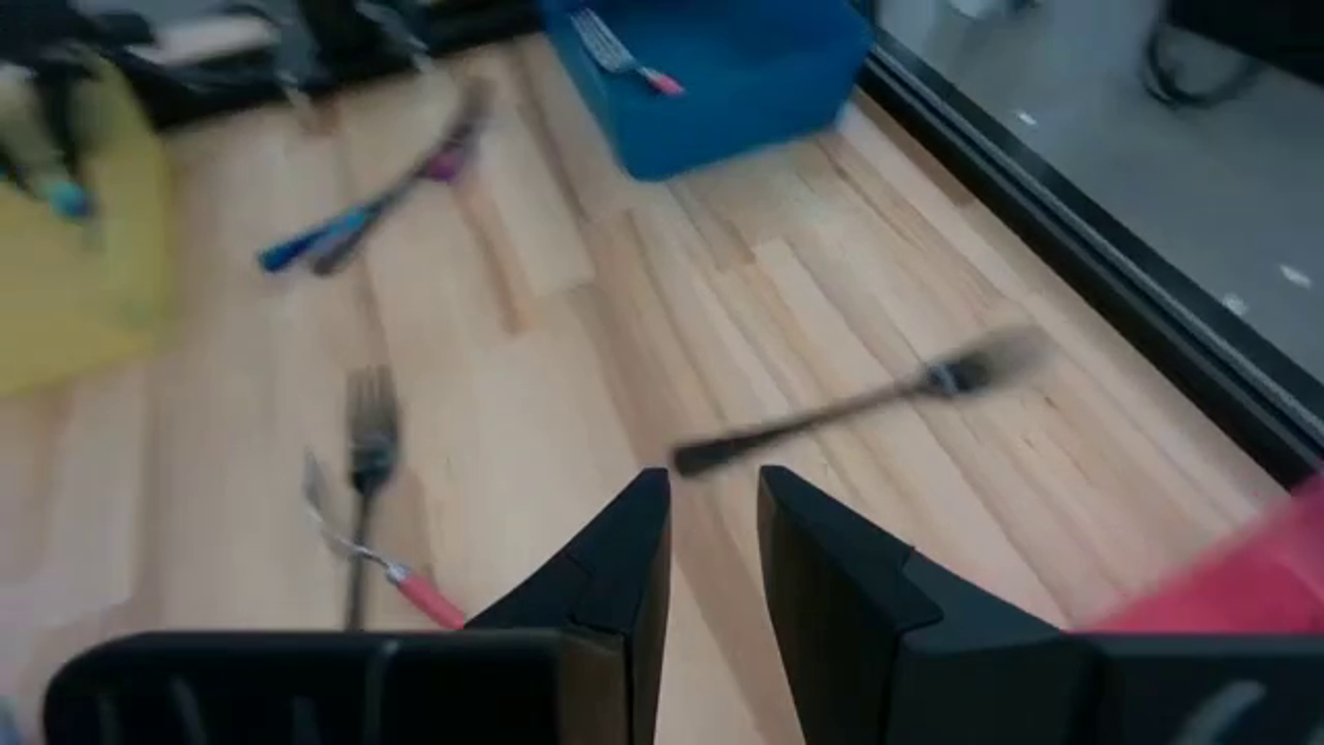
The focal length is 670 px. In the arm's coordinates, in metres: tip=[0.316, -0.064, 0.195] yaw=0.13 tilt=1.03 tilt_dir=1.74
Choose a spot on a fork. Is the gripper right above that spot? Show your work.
Fork: pixel (369, 402)
Where the gripper would land: (721, 734)
Gap right in the image ≈ -0.186 m
Gap up in the image ≈ 0.168 m
Image right, in the arm's axes = (cos(yaw), sin(yaw)) = (cos(0.13), sin(0.13)) = (0.992, 0.130)
Image up, in the arm's axes = (-sin(yaw), cos(yaw)) = (-0.130, 0.992)
Move = gap right * image right + gap up * image up = -0.186 * (0.992, 0.130) + 0.168 * (-0.130, 0.992) = (-0.206, 0.142) m
Target = tip + move = (0.316, -0.064) + (-0.206, 0.142) = (0.110, 0.078) m
Length of the move = sqrt((-0.206)^2 + 0.142^2) = 0.250 m
Lined up (within 0.02 m)? 0.250 >= 0.02, so no
